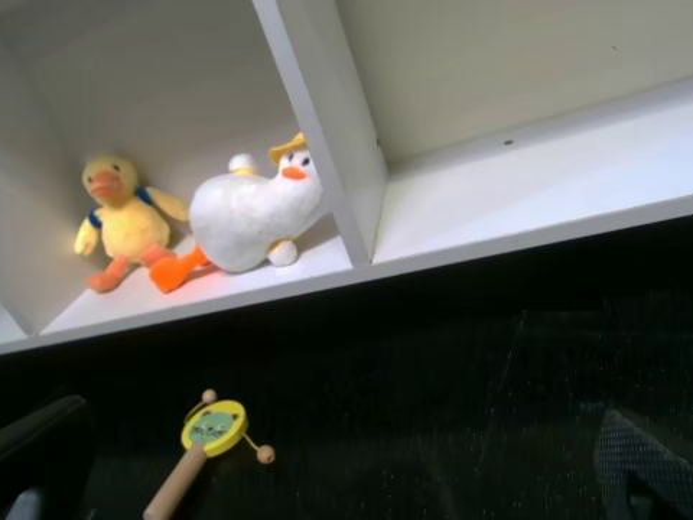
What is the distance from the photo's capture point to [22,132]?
0.440 metres

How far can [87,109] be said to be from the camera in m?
0.472

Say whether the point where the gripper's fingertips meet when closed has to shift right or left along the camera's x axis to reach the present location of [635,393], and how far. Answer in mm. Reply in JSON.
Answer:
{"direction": "right", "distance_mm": 170}

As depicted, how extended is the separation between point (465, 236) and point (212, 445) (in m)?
0.229

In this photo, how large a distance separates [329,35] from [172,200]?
23.2 cm

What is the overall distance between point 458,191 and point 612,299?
134 millimetres

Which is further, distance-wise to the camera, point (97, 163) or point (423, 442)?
point (97, 163)

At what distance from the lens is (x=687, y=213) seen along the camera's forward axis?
0.888 feet

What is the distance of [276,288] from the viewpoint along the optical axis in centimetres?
33.9

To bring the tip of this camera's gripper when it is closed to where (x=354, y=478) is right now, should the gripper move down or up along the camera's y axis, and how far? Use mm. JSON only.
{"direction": "down", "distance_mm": 101}

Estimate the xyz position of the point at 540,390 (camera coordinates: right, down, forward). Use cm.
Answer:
(12.0, 8.1, 29.9)

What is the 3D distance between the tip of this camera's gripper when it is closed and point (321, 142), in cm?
20.6

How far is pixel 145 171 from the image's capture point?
1.628 ft

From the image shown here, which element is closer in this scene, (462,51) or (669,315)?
(669,315)

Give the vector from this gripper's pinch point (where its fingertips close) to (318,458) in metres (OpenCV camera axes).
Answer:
(-0.013, 0.099, 0.208)

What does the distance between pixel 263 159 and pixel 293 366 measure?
208 mm

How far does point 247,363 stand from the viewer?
423mm

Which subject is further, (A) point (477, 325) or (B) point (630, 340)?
(A) point (477, 325)

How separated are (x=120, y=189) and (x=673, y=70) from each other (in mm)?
516

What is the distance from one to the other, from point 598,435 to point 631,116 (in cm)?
39.3

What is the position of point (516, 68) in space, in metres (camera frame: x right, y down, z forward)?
(0.155, -0.176, 0.443)

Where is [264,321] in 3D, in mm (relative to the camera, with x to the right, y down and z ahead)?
(-83, 62, 476)

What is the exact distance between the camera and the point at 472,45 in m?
0.436

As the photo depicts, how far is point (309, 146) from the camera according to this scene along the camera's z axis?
281 mm

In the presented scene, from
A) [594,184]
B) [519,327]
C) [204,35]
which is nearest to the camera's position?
[594,184]

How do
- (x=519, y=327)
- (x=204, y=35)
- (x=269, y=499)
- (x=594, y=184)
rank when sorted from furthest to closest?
(x=204, y=35), (x=519, y=327), (x=594, y=184), (x=269, y=499)

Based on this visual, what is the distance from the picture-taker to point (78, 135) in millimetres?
486
